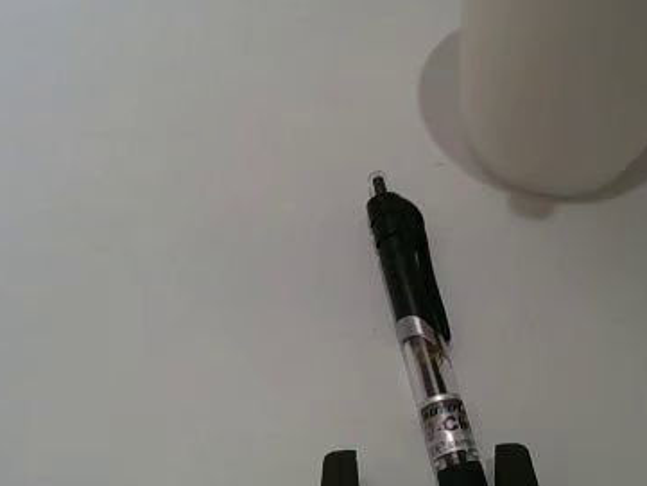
From the viewpoint of this photo, the surface at [325, 103] is 0.248 m away.
From the viewpoint of this photo, the surface at [439, 85] is 0.252 m away.
Depth-wise, of the surface at [106, 449] and the surface at [454, 208], the nearer is the surface at [106, 449].
Checking the surface at [303, 42] against the surface at [561, 190], the farther from the camera turns out to be the surface at [303, 42].
Judging by eye, the surface at [233, 124] is 0.244 m from the camera.
The segment joining the surface at [439, 85] and the surface at [233, 124] has a length of 0.074 m.
